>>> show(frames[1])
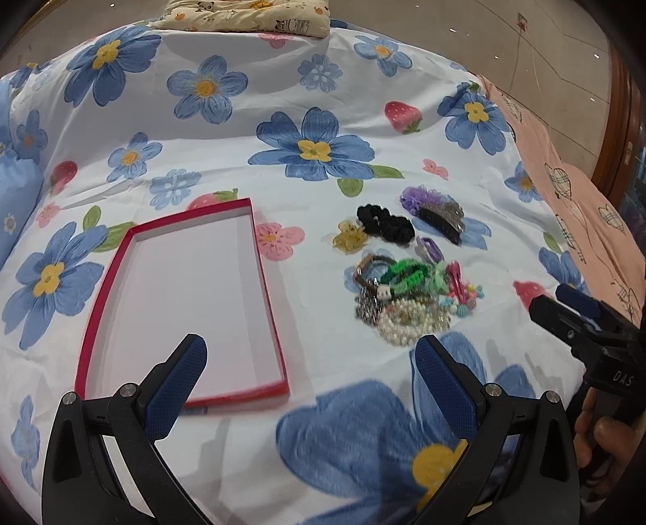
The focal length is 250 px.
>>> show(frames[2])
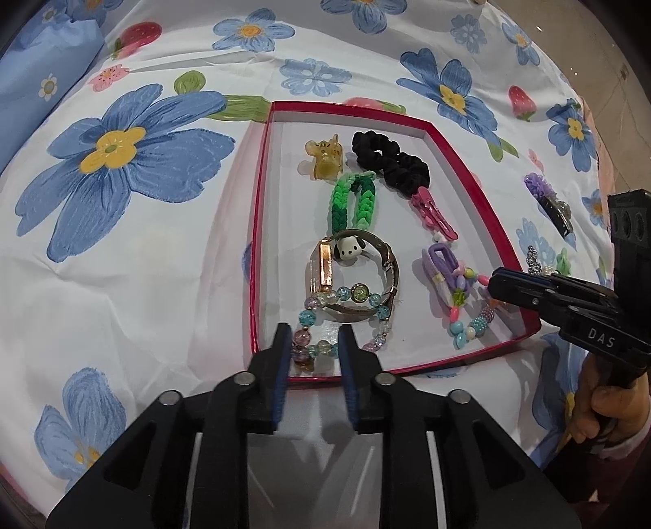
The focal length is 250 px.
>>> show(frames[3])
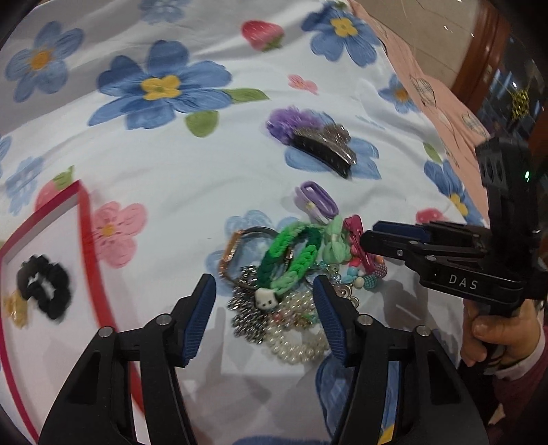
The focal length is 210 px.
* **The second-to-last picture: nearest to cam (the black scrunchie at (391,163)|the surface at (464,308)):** the surface at (464,308)
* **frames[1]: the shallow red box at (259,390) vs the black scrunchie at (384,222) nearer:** the shallow red box
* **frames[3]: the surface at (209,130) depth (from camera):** 26.3 cm
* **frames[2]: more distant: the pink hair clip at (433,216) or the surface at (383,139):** the surface at (383,139)
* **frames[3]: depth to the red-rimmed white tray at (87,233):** 15.6 cm
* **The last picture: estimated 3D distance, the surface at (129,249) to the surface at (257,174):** 15.7 cm
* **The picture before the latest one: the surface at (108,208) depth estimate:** 15.4 cm
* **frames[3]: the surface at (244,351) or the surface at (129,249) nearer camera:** the surface at (244,351)
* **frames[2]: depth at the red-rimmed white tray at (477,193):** 21.2 cm
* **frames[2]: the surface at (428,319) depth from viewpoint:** 16.1 cm
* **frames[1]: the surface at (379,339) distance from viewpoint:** 22.9 cm
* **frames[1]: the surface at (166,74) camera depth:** 35.2 cm
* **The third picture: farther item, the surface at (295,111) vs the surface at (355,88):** the surface at (355,88)
